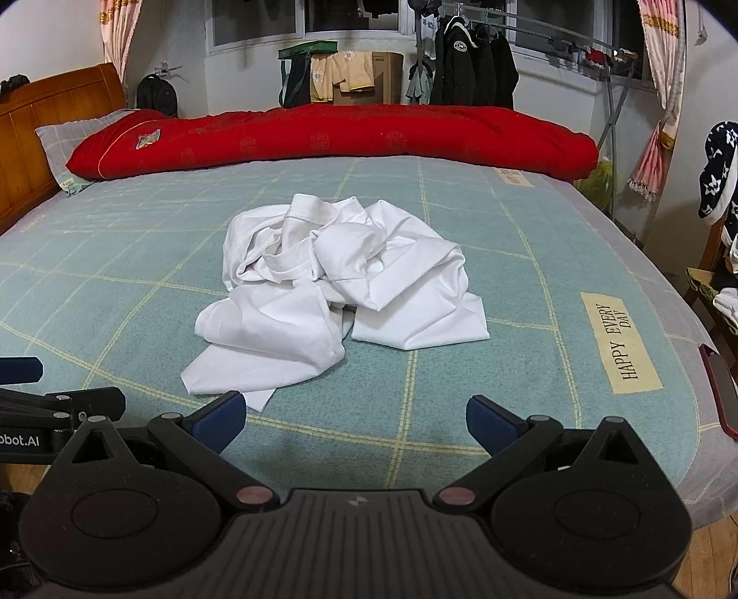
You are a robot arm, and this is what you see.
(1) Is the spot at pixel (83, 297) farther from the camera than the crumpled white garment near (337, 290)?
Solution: Yes
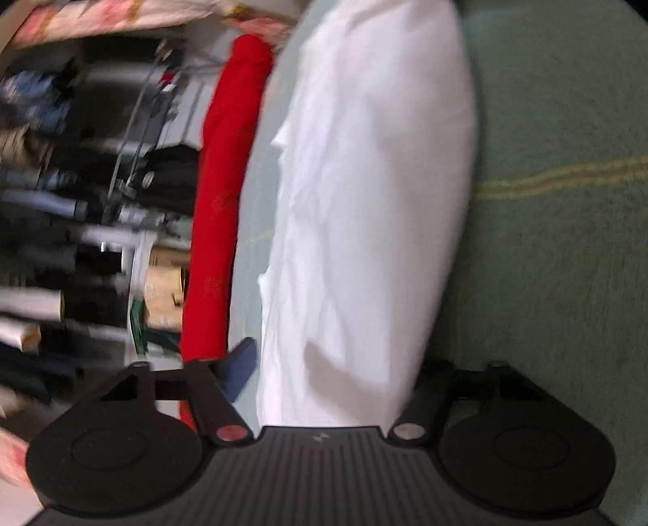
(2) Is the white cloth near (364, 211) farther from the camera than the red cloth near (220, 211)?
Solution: No
